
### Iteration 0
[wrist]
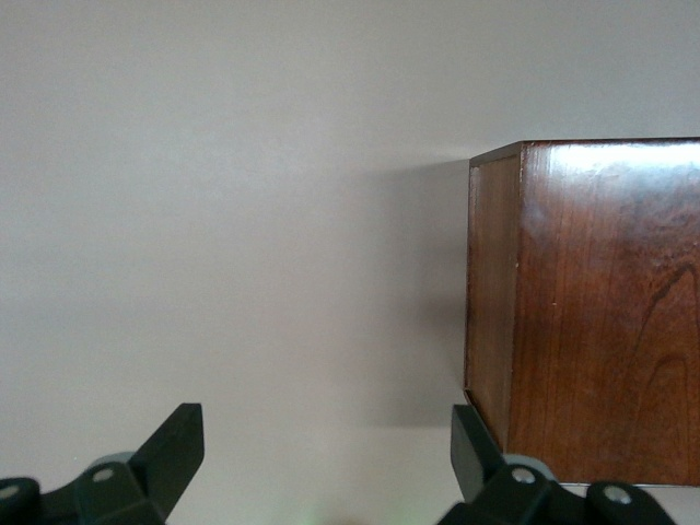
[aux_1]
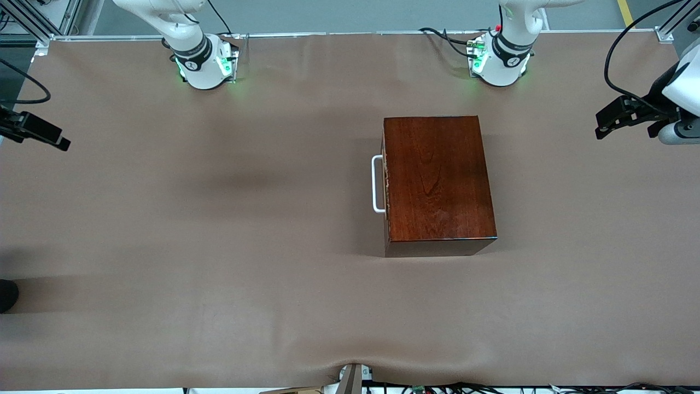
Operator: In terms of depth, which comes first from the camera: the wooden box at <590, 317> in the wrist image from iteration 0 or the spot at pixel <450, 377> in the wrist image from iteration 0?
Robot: The wooden box at <590, 317> in the wrist image from iteration 0
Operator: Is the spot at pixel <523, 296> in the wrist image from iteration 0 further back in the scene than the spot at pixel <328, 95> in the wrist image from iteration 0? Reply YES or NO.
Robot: NO

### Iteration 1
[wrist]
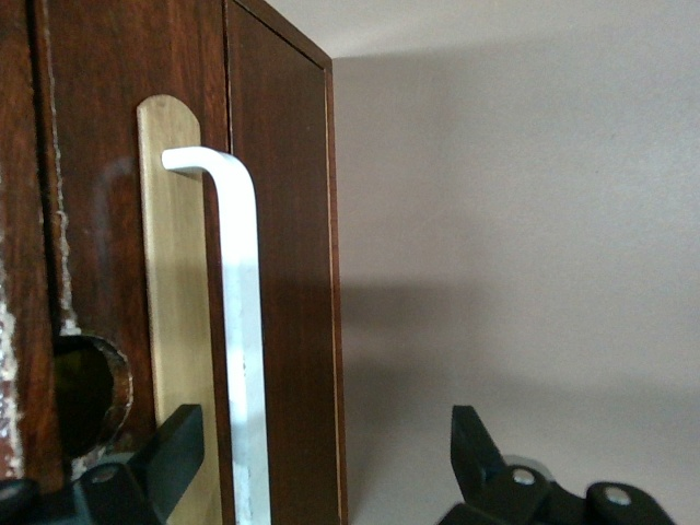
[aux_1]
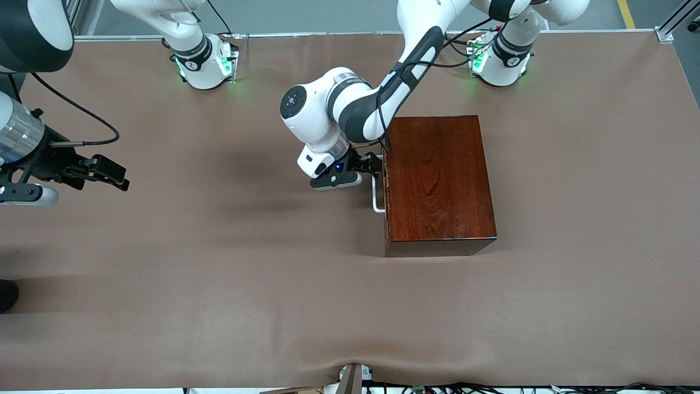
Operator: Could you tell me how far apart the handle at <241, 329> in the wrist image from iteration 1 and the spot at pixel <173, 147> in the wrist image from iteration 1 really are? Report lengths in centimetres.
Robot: 7.5 cm
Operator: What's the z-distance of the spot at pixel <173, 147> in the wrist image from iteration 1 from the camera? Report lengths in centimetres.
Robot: 16.1 cm
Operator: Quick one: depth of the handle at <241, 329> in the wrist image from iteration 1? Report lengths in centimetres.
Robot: 15.1 cm
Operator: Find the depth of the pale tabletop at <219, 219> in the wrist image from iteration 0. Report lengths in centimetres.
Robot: 61.9 cm
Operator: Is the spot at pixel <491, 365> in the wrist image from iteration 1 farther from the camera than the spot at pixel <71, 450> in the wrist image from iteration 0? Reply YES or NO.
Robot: NO
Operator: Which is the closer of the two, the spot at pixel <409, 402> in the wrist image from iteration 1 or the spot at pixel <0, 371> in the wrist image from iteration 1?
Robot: The spot at pixel <0, 371> in the wrist image from iteration 1
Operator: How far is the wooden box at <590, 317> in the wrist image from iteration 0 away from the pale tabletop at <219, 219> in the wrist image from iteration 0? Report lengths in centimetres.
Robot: 49.0 cm
